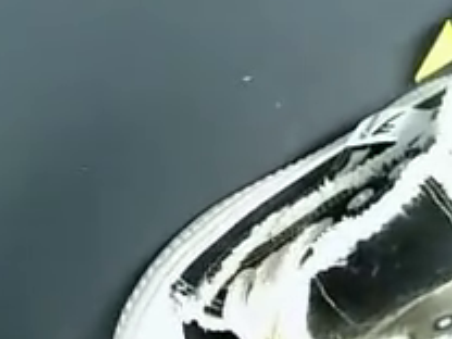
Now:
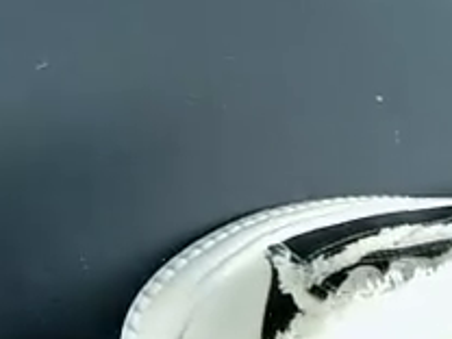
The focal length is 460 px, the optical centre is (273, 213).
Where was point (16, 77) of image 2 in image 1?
out of view
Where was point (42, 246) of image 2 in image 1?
[26, 319]
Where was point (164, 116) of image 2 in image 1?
[67, 183]
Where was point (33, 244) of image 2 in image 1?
[20, 320]
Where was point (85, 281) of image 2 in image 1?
[66, 332]
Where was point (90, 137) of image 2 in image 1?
[22, 226]
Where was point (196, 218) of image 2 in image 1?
[124, 253]
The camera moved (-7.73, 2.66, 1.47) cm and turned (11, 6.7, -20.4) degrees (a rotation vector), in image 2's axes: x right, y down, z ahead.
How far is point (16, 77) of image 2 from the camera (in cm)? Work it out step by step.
Match in image 1: out of view, so can't triangulate
Estimated depth ≈ 17.2 cm
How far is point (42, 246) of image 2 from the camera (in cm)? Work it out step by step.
Match in image 1: (26, 319)
Lens distortion: too large to triangulate
Estimated depth ≈ 17.3 cm
